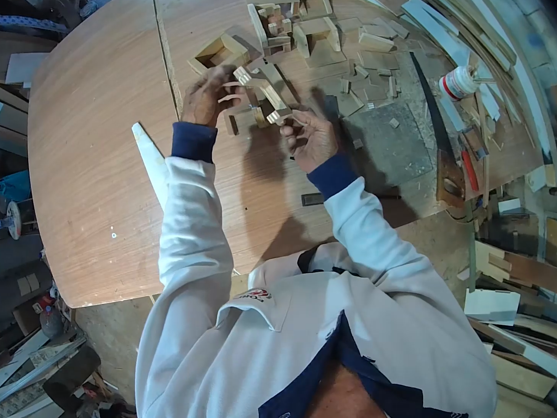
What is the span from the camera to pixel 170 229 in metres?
0.314

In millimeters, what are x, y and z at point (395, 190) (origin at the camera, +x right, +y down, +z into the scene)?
(283, -49, 515)

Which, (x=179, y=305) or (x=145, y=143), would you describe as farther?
(x=145, y=143)

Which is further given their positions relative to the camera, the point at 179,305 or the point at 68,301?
the point at 68,301

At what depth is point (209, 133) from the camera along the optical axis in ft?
1.102

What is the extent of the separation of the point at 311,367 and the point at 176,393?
12.8 centimetres

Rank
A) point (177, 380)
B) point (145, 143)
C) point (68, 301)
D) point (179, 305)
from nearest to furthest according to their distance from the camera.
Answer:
point (177, 380)
point (179, 305)
point (145, 143)
point (68, 301)

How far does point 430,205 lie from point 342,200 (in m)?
0.360

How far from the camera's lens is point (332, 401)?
13.4 centimetres

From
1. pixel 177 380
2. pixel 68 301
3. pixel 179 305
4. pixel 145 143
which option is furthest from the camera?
pixel 68 301

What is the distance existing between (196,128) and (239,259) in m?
0.344

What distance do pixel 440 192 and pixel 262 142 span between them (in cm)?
47.8

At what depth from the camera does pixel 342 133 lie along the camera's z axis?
1.656ft

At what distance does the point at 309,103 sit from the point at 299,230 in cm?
30.4

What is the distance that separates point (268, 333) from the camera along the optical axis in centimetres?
22.5

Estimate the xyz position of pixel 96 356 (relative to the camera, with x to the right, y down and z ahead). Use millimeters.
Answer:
(-1776, 1446, 1442)

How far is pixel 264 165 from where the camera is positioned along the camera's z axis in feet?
1.768

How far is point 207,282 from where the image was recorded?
1.017 feet

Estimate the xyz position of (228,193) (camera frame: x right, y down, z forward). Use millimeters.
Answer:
(-117, -37, 546)

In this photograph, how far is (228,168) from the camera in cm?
54.4

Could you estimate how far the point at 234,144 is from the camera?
540 mm

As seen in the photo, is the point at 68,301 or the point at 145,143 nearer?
the point at 145,143

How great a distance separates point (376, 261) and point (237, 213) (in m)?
0.338
